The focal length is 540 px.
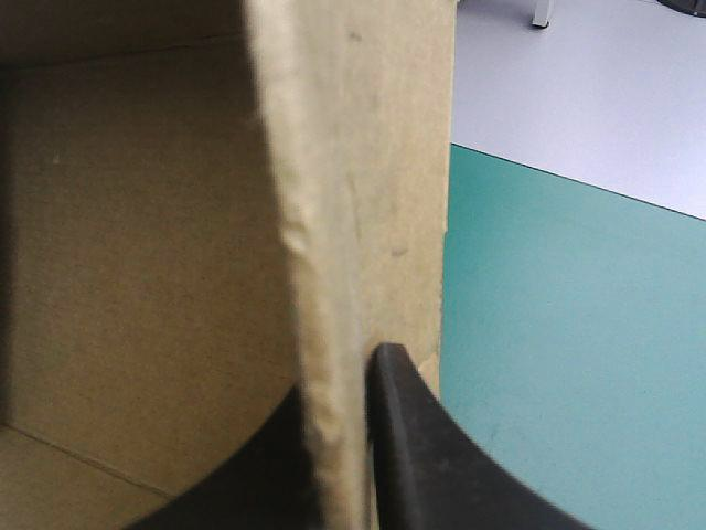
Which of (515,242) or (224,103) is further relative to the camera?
(515,242)

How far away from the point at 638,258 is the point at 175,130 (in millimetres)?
461

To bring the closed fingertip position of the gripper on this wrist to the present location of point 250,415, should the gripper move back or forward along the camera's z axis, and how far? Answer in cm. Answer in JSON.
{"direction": "forward", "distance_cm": 7.6}

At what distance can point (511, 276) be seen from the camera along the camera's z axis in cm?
52.2

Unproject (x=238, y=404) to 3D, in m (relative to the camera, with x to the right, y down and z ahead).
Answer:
(-0.041, 0.060, 0.199)

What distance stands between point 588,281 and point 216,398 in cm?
40.7

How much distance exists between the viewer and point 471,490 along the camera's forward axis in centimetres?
6.8

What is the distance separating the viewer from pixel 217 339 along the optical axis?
0.651ft

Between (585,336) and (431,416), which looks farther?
(585,336)

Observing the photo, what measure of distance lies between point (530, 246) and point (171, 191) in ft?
1.37

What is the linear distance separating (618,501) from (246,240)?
0.36 m

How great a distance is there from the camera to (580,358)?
0.47 meters

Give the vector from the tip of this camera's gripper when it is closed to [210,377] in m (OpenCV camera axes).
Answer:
(-0.054, 0.019, 0.079)

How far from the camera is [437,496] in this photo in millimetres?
66

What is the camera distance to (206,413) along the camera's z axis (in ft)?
0.67

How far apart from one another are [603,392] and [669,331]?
0.270 feet

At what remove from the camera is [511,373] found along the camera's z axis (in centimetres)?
46.8

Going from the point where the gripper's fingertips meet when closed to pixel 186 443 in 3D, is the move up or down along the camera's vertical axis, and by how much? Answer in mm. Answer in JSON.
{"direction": "down", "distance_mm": 45}

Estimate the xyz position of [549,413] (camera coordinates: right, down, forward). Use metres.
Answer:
(0.160, 0.141, 0.443)

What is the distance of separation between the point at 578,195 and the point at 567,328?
0.15 metres

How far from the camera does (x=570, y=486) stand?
41.1 cm

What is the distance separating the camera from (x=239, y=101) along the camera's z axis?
18.9cm

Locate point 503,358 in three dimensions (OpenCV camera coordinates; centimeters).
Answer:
(13.2, 10.4, 47.6)

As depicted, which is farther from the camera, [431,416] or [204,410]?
[204,410]

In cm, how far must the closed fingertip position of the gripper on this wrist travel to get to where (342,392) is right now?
3.2

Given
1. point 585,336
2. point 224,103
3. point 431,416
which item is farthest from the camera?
point 585,336

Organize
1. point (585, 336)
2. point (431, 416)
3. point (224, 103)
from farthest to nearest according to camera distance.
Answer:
point (585, 336) > point (224, 103) > point (431, 416)
